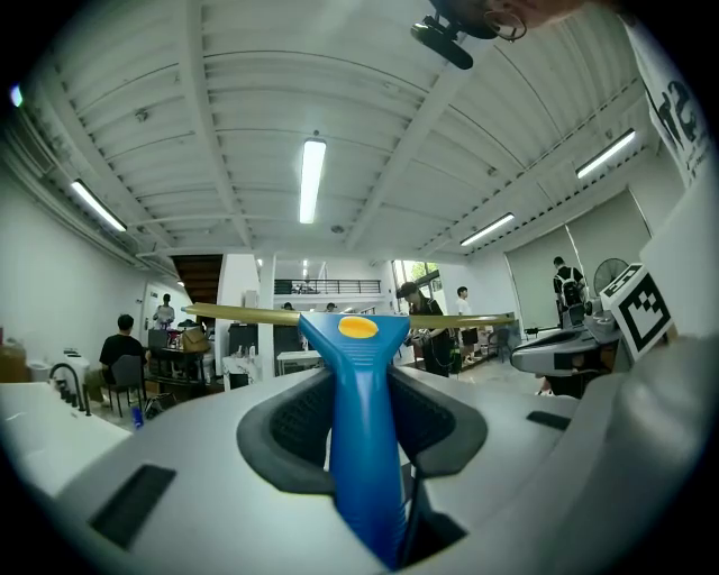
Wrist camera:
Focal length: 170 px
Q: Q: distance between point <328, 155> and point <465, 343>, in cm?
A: They're about 472 centimetres apart.
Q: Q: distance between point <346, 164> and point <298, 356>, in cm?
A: They're about 296 centimetres apart.
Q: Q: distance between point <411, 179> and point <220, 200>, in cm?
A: They're about 283 centimetres apart.
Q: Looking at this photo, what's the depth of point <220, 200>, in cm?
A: The camera is 200 centimetres from point <220, 200>.
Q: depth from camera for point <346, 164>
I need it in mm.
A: Depth: 1846 millimetres.
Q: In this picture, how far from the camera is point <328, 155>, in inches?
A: It's about 67 inches away.
